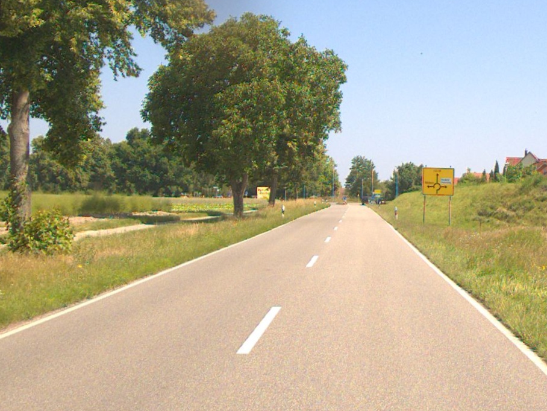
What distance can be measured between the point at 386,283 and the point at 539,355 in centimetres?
788

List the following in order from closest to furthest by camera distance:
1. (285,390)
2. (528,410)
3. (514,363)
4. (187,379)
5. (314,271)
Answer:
(528,410)
(285,390)
(187,379)
(514,363)
(314,271)

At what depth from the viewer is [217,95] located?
55354mm

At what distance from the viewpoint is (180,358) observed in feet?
31.0

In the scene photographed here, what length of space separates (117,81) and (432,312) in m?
12.8

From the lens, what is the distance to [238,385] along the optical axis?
26.0 feet

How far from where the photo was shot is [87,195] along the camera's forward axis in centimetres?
6509

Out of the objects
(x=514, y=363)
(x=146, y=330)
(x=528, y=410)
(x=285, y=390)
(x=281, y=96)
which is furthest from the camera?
(x=281, y=96)

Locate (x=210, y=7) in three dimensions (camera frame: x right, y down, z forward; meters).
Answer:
(-1.44, -4.38, 22.88)

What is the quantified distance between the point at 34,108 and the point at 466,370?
17368mm

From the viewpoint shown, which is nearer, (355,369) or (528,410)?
(528,410)

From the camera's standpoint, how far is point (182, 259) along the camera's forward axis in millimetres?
22902

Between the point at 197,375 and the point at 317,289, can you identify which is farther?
the point at 317,289

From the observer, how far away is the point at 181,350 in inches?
390

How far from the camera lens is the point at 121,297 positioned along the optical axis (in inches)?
605

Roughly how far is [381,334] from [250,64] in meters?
45.8

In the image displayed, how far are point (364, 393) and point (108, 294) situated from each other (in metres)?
8.89

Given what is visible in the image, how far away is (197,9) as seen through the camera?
22.7m

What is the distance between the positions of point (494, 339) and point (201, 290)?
6.76 meters

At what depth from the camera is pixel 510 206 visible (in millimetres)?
55933

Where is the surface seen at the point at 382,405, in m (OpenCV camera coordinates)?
(0.80, 1.40, 7.13)

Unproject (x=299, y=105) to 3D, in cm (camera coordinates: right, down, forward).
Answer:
(152, -546, 5612)

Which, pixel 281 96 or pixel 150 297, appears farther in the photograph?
pixel 281 96
